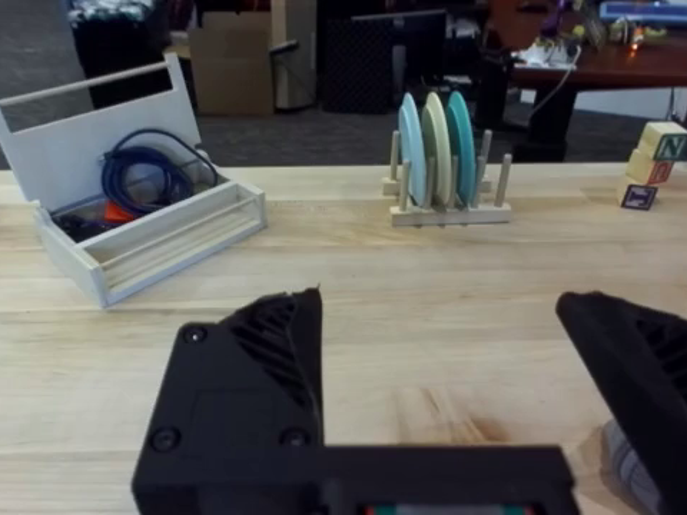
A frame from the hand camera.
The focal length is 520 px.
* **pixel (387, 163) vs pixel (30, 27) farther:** pixel (30, 27)
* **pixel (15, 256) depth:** 0.49 m
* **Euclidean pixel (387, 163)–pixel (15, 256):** 2.28 m
